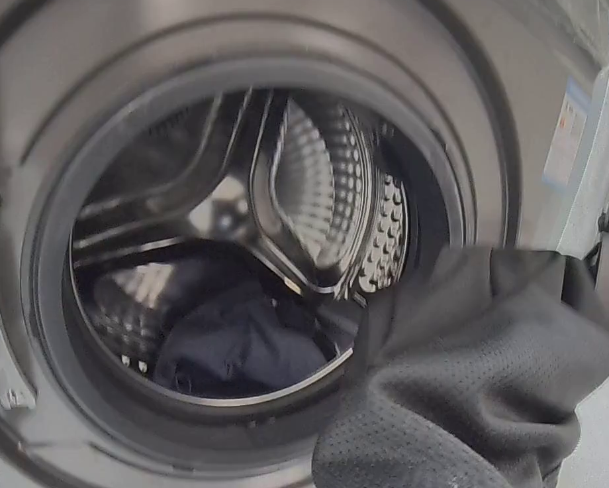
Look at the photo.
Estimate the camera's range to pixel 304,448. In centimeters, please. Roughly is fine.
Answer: 28 cm
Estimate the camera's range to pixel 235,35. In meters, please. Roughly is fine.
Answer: 0.17 m
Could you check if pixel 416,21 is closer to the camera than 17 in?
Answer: yes
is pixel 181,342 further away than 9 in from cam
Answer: yes
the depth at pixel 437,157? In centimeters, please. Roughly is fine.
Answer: 23 cm
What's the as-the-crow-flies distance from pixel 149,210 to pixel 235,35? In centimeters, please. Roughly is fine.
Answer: 33 cm
